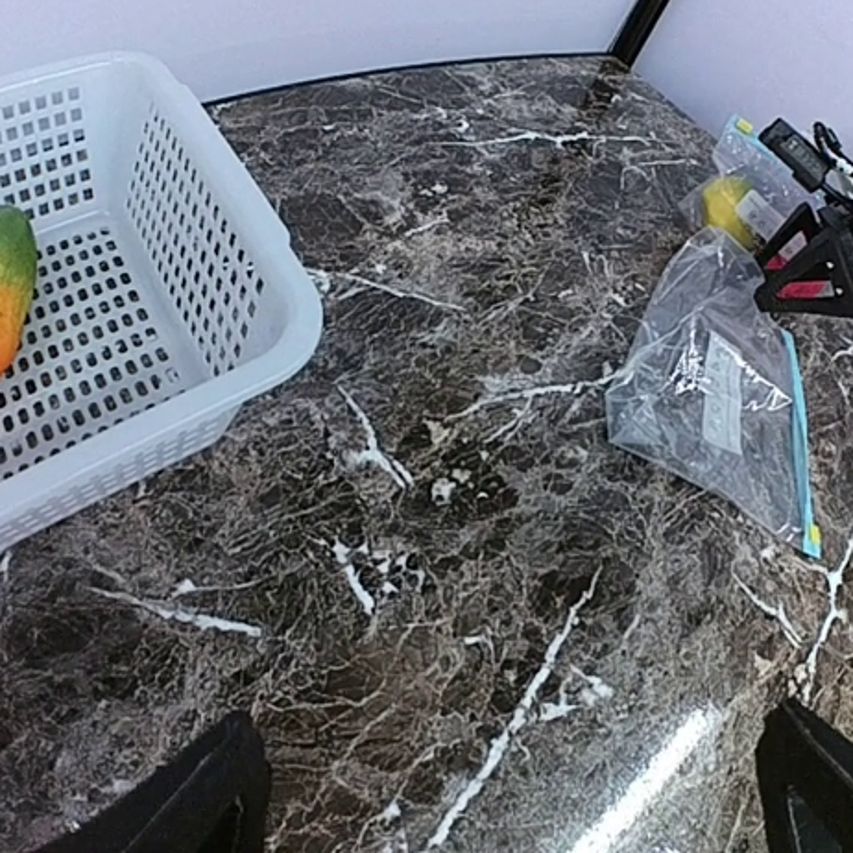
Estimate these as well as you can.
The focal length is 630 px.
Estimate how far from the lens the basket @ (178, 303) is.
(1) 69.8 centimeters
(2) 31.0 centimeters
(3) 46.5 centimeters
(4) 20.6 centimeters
2
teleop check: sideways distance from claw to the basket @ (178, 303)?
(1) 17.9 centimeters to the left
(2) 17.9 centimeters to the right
1
